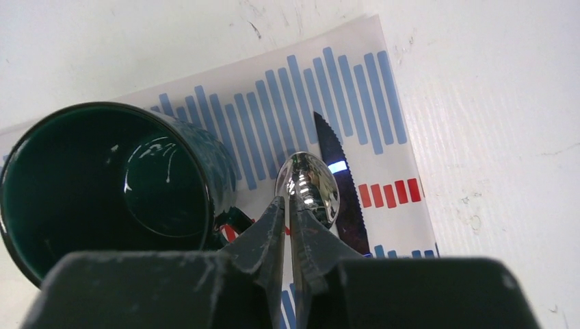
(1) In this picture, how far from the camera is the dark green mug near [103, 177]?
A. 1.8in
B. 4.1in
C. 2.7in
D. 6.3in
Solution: D.
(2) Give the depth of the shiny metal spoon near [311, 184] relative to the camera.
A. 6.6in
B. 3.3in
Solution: A.
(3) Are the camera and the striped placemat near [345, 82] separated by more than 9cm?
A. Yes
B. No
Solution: A.
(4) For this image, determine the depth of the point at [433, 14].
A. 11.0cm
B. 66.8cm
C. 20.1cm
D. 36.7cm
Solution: C.
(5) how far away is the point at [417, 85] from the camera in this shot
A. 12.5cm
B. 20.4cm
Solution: B.
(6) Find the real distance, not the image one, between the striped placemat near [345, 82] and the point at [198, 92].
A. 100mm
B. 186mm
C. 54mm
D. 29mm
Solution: A.
